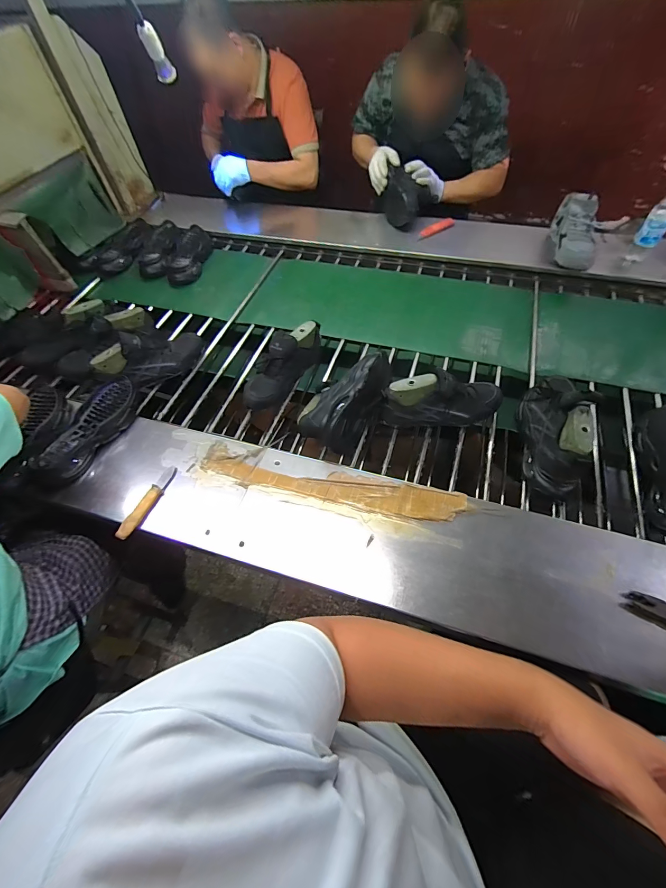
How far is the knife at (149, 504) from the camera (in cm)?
70.2
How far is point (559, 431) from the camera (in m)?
0.67
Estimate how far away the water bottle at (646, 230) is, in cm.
98.3
